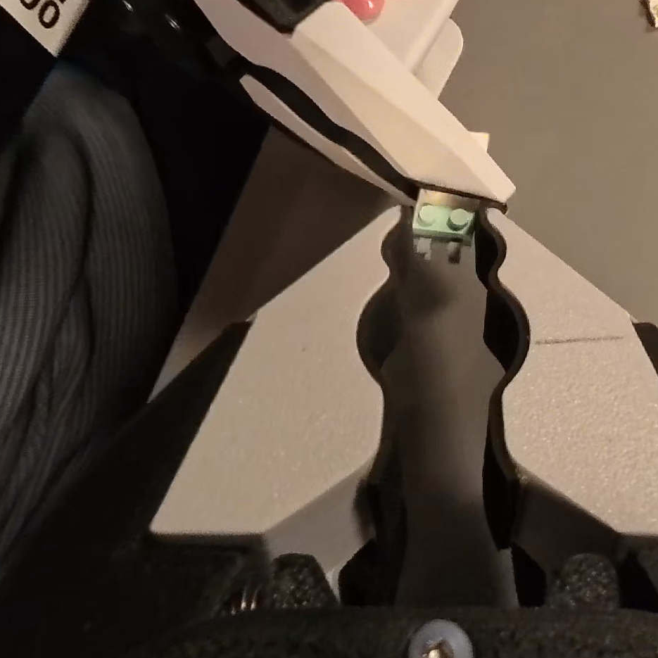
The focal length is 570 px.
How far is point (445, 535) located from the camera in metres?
0.159

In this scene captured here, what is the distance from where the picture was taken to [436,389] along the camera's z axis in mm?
172

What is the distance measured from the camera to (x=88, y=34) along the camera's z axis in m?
0.369

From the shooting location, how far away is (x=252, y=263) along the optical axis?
0.219 meters

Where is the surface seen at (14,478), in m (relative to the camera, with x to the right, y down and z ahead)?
(-0.127, 0.059, 0.287)

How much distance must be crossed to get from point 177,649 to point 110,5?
0.371 m

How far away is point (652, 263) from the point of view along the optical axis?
0.499 feet

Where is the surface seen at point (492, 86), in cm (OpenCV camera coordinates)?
(6.3, -9.3, 19.6)

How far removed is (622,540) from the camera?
6.1cm

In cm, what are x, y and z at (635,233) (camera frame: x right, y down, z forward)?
(9.6, -3.0, 15.7)

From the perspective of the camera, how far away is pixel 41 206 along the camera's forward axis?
0.921 feet

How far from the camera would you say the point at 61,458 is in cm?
29.8

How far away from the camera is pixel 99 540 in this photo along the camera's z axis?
74 millimetres
